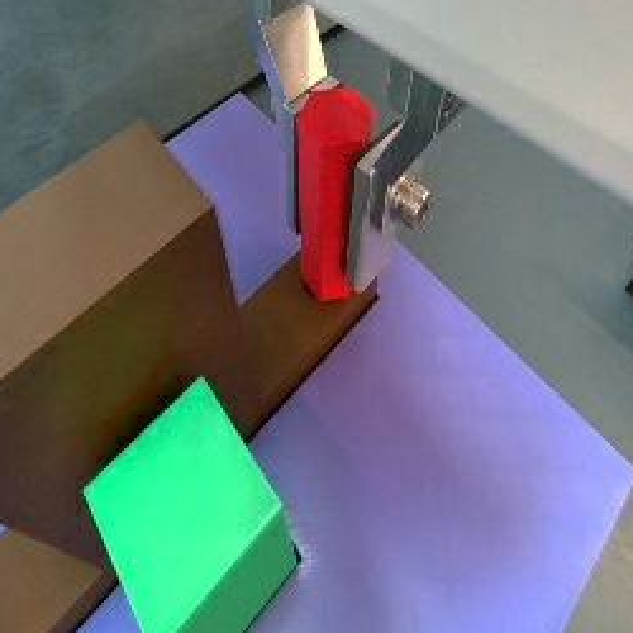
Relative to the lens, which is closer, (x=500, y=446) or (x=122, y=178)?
(x=122, y=178)

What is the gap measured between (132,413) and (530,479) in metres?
0.12

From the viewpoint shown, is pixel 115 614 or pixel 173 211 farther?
pixel 115 614

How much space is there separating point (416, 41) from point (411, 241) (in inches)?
7.41

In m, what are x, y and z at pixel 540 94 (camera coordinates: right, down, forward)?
(0.032, -0.024, 0.057)

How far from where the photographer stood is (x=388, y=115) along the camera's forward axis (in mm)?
305

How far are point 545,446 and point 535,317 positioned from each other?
103mm

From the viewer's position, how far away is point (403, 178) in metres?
0.12

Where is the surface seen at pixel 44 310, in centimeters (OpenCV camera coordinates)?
(-4.9, -0.1, 7.0)

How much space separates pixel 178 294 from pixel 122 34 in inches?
10.10

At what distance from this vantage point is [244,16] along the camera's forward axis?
30.8cm

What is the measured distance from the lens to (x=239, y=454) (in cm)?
8.4

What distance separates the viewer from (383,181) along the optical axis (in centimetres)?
11.4

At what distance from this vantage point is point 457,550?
125 mm

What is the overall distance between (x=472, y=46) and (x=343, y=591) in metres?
0.11

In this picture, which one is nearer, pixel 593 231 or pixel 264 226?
pixel 264 226

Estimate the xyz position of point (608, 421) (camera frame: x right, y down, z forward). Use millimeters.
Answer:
(146, 39, 198)

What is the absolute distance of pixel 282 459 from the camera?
0.14m

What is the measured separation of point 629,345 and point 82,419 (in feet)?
0.85

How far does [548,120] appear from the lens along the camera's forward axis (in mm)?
58

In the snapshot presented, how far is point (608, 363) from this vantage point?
212 mm

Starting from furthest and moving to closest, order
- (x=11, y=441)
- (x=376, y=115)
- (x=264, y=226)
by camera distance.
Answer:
(x=376, y=115), (x=264, y=226), (x=11, y=441)

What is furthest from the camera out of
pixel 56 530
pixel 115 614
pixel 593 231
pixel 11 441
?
pixel 593 231
